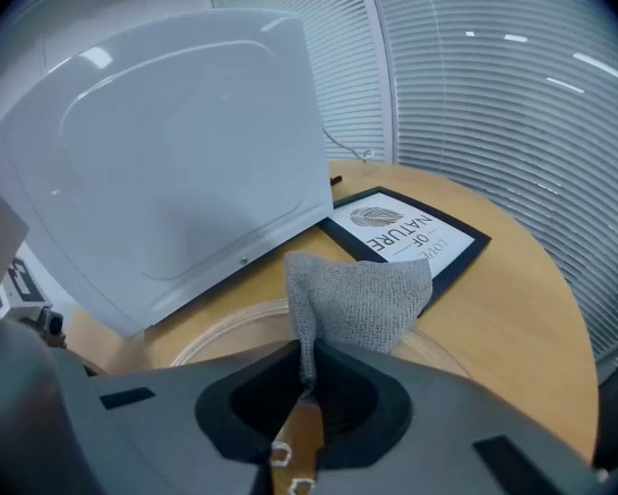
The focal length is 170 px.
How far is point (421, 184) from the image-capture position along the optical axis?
11.86 inches

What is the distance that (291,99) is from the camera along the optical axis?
0.130 meters

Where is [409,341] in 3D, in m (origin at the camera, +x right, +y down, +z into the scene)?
(0.071, 0.065, 0.101)

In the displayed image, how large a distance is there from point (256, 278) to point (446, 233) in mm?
225

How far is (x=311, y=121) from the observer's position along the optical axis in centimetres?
15.4

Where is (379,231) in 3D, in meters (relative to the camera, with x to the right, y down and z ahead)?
(0.084, -0.019, 0.195)

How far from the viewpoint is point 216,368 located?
6.0 centimetres

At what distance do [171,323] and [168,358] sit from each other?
0.143 ft

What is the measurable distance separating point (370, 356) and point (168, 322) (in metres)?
0.214

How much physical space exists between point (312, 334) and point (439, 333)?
0.096m

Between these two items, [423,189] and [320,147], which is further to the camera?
[423,189]

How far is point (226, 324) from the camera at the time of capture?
13.5 cm

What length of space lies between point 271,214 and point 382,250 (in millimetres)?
120

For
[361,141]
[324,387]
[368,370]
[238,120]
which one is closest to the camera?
[368,370]

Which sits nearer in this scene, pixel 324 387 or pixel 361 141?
pixel 324 387

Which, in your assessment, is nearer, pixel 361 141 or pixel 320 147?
pixel 320 147

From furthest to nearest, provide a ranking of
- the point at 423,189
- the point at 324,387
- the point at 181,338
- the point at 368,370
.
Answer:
1. the point at 423,189
2. the point at 181,338
3. the point at 324,387
4. the point at 368,370

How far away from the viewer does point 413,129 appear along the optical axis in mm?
411

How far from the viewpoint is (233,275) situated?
0.194 metres

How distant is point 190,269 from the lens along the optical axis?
0.140m

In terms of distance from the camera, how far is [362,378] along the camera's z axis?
5.9 cm

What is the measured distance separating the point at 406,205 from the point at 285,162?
0.180 metres

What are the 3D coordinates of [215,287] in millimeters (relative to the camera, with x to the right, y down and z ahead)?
(-111, 46, 185)
